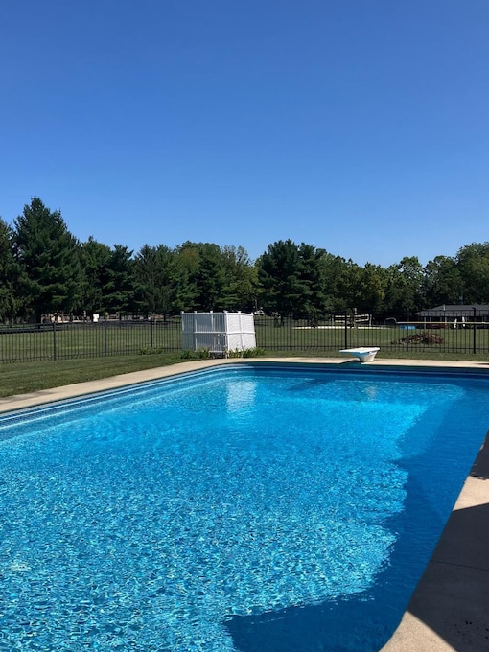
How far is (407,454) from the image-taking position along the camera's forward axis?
787 centimetres

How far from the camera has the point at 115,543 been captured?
15.7 feet

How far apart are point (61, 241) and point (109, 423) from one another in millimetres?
45066

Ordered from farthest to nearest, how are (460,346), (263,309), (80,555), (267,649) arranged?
(263,309) > (460,346) > (80,555) > (267,649)

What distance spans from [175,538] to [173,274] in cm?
5963

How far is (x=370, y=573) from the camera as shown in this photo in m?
4.25

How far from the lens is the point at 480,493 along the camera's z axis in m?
4.90

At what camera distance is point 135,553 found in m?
4.59

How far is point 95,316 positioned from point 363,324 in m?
32.9

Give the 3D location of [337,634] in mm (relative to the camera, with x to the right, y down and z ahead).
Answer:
(597, 1990, 3428)

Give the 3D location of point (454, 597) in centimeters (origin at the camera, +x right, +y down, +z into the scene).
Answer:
(117, 151, 297)

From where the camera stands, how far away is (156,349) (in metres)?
20.9

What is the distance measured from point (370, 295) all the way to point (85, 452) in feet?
224

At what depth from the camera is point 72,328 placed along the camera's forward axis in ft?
100

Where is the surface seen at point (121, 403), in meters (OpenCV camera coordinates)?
(-2.77, 1.74, 11.87)

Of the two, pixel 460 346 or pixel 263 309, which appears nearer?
pixel 460 346

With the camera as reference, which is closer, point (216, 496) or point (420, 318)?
point (216, 496)

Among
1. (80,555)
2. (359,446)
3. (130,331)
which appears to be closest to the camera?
(80,555)

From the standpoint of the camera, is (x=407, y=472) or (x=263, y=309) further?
(x=263, y=309)

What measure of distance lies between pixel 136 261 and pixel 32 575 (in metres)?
62.3

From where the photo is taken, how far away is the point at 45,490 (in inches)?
247

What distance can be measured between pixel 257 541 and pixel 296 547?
366mm

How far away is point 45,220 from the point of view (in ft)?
168
